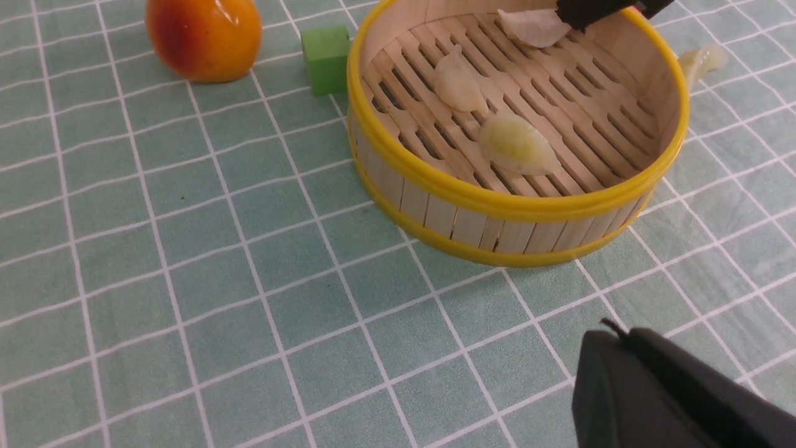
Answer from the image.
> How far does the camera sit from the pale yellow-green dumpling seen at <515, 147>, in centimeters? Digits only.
35.7
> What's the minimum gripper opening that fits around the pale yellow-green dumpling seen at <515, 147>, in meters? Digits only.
0.030
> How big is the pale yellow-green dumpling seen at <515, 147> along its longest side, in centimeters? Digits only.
5.6
